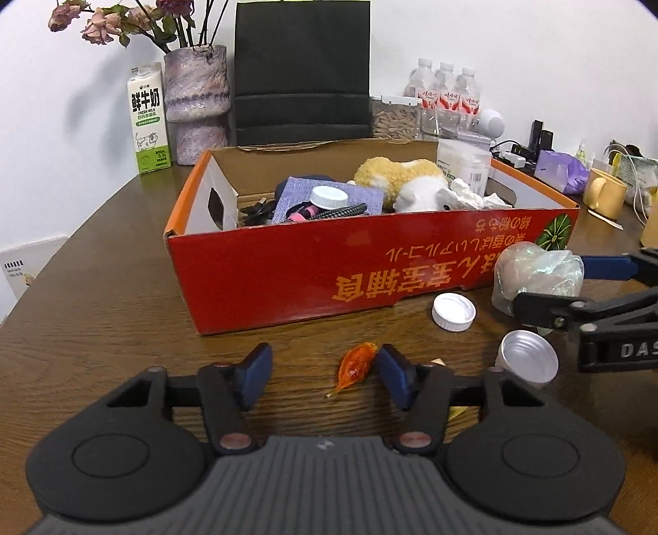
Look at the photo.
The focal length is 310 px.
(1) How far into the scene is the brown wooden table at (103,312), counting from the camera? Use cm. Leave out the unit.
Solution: 20.0
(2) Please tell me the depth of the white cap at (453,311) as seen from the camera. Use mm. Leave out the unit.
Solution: 194
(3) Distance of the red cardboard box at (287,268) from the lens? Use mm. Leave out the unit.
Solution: 166
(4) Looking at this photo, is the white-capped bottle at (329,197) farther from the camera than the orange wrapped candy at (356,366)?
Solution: yes
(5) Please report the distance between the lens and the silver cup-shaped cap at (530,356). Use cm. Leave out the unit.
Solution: 15.5
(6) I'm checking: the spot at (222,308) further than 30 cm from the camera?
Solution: no
